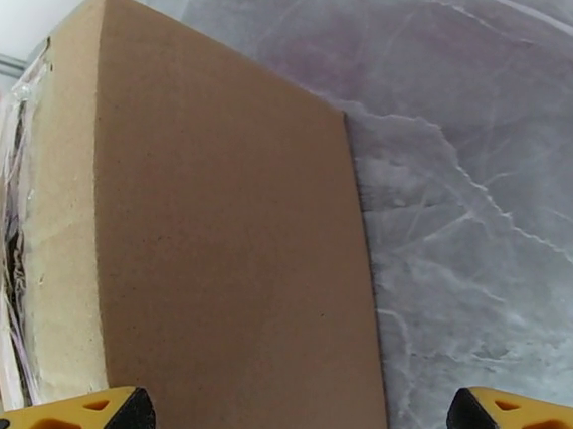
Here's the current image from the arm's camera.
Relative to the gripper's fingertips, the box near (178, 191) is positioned 4.1 centimetres left, 2.5 centimetres up and 6.5 centimetres forward.
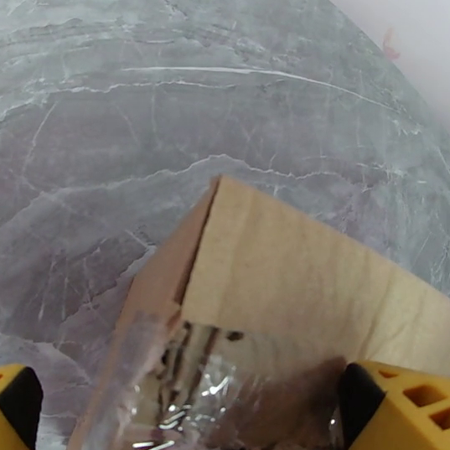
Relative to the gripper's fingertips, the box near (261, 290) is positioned 1.4 centimetres right, 3.2 centimetres up and 0.5 centimetres forward.
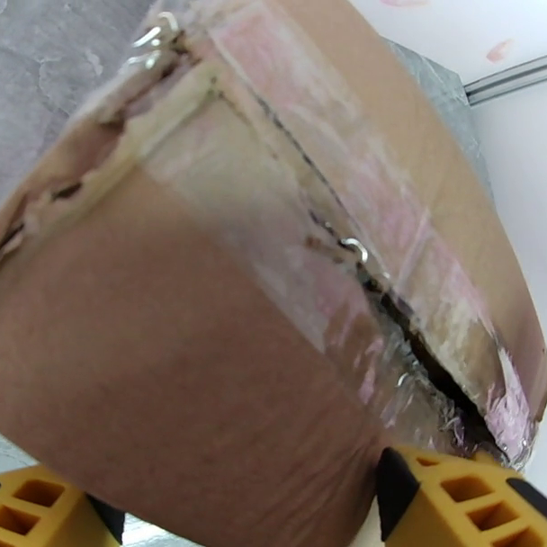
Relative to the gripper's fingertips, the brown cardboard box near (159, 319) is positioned 1.8 centimetres left, 5.0 centimetres up and 0.6 centimetres back.
